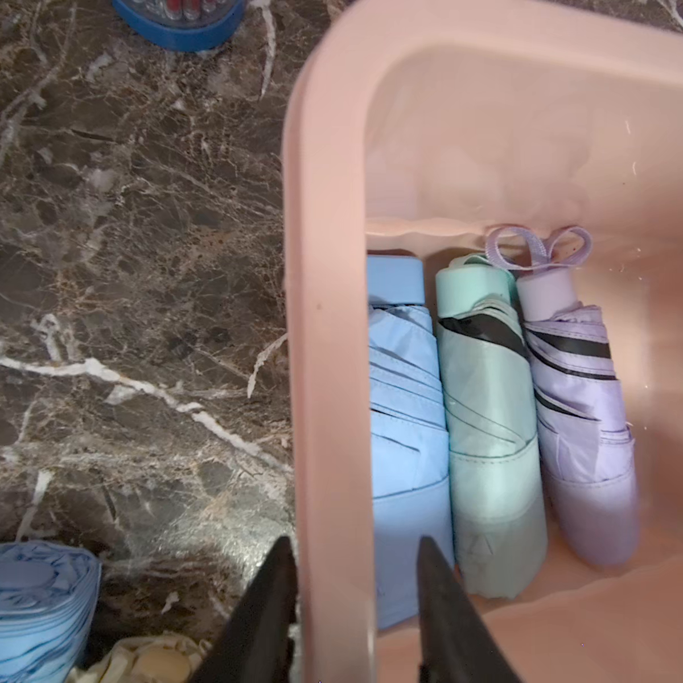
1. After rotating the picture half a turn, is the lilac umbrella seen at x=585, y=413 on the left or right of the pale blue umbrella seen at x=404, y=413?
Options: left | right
left
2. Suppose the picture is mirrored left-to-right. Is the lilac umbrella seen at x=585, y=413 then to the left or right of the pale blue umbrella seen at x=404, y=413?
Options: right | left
left
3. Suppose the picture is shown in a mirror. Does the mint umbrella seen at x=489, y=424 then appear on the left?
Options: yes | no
yes
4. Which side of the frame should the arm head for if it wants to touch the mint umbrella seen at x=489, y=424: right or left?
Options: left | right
right
